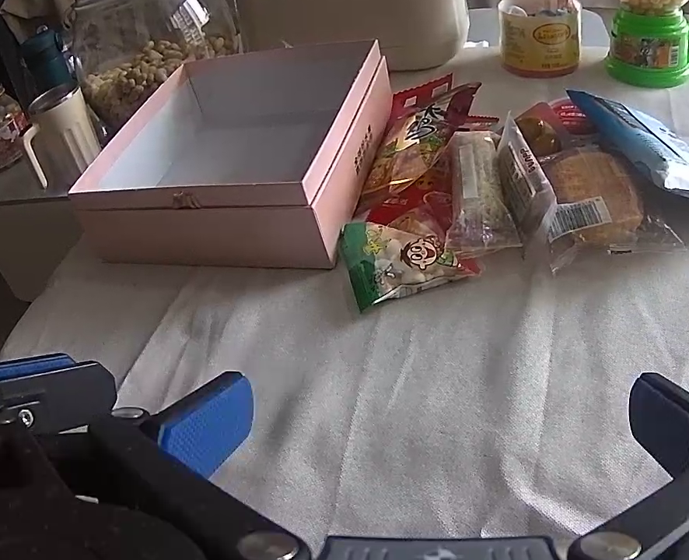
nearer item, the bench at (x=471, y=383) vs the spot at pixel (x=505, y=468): the spot at pixel (x=505, y=468)
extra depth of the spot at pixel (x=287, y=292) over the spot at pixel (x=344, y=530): 121 mm
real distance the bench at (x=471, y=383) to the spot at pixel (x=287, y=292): 136 mm
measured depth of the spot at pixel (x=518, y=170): 351 mm
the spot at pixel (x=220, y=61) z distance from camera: 514 mm
